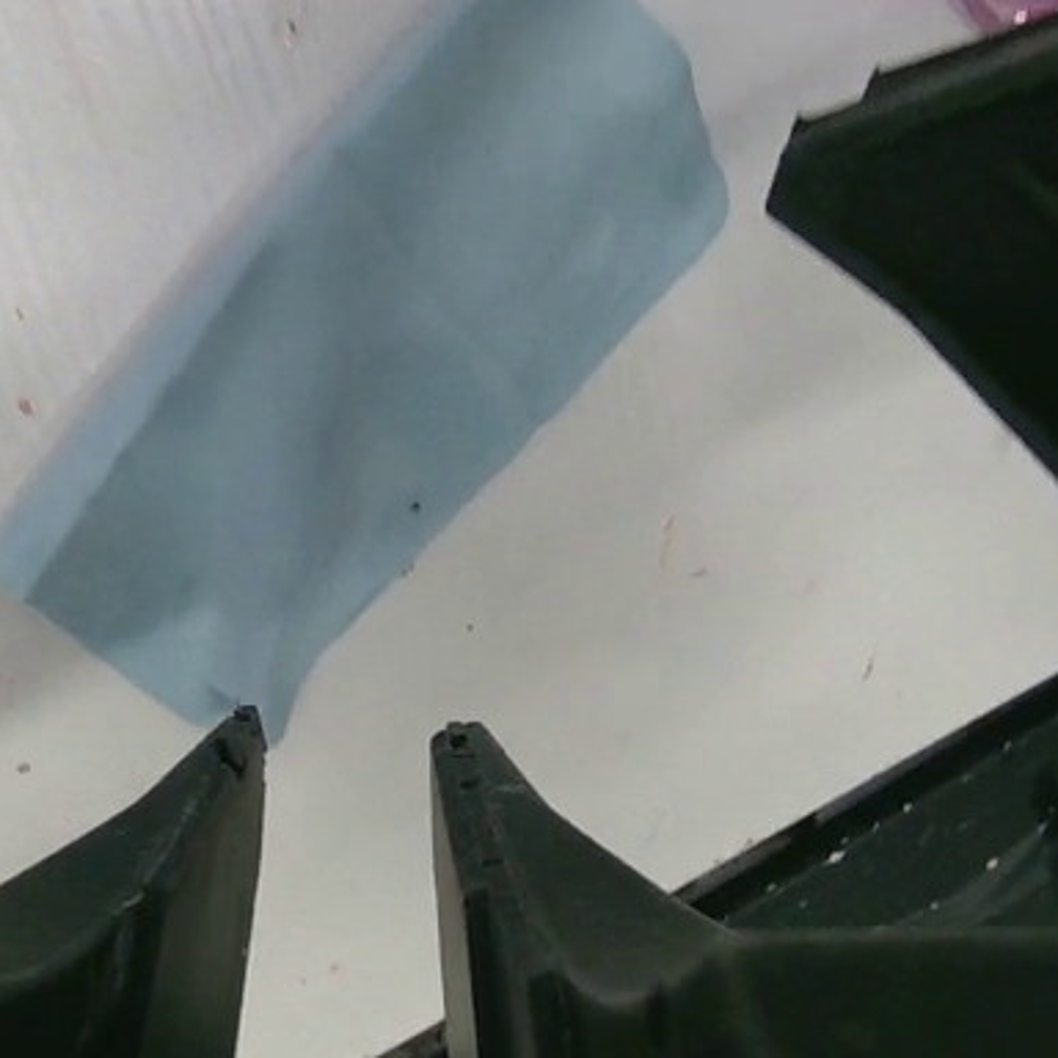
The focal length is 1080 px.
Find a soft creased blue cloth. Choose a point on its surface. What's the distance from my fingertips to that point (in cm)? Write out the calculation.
Where the fingertips would meet: pixel (354, 744), depth ≈ 14.9 cm
Soft creased blue cloth: pixel (513, 194), depth ≈ 18.2 cm
Ahead = object depth − fingertip depth = 18.2 − 14.9 = 3.3 cm
Right of the fingertips ≈ 2.5 cm
Down from the fingertips ≈ -8.9 cm
Distance = √(ahead² + right² + down²) = √(3.3² + 2.5² + (-8.9)²) = 9.8 cm
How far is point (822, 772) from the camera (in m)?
0.276
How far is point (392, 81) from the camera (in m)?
0.167
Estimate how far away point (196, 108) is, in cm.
15.7
